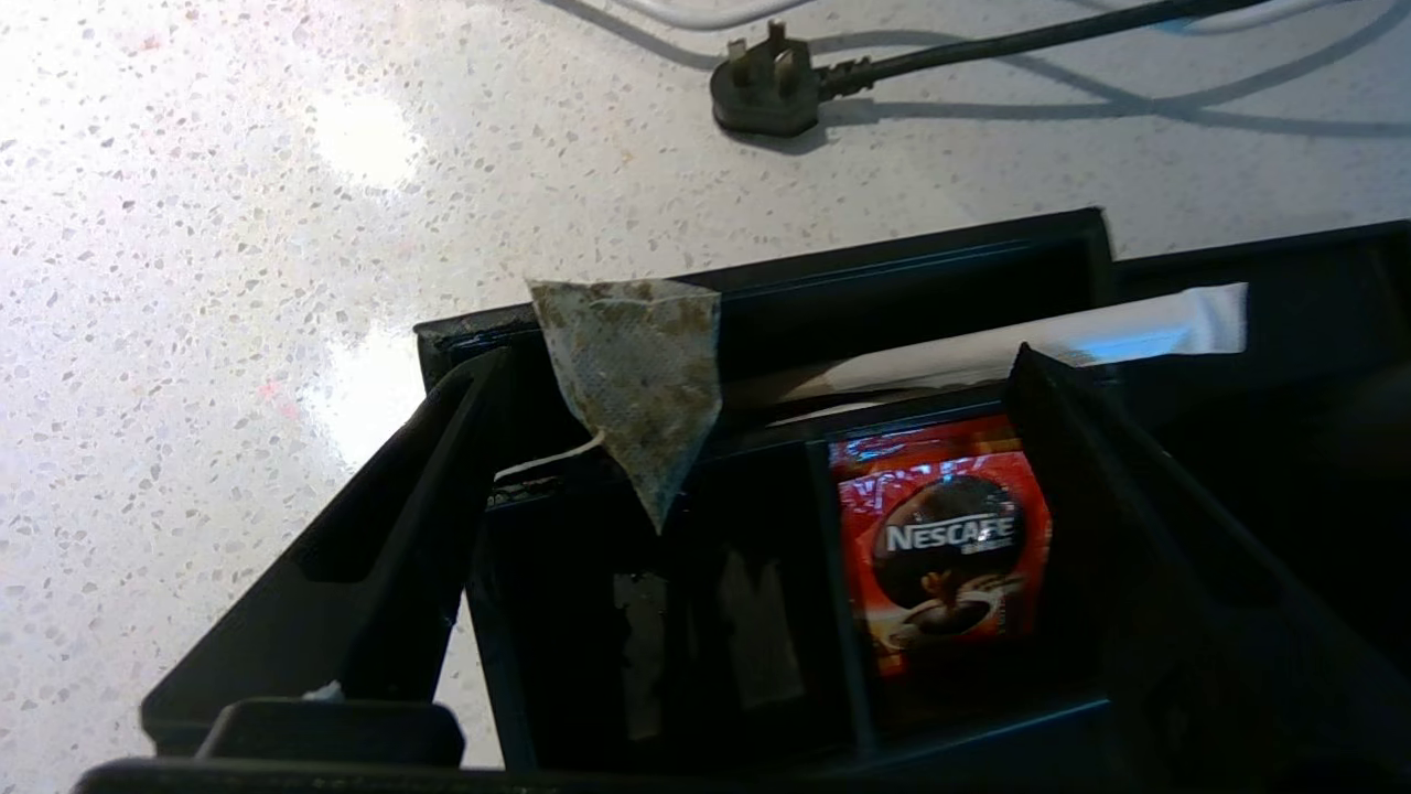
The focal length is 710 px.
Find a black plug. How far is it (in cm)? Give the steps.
Pixel: (766, 78)
Edge pixels: (710, 84), (818, 76)
Span in pixels = √((818 − 710)² + (84 − 76)²) = 108 px
Physical span ≈ 3.8 cm
Distance from the camera = focal length × physical span ÷ span in pixels = 710 × 3.8 ÷ 108 = 25.0 cm
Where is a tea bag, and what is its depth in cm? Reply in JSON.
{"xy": [629, 329], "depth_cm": 13.0}
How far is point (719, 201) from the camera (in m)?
0.255
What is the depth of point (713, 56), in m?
0.263
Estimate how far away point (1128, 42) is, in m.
0.281
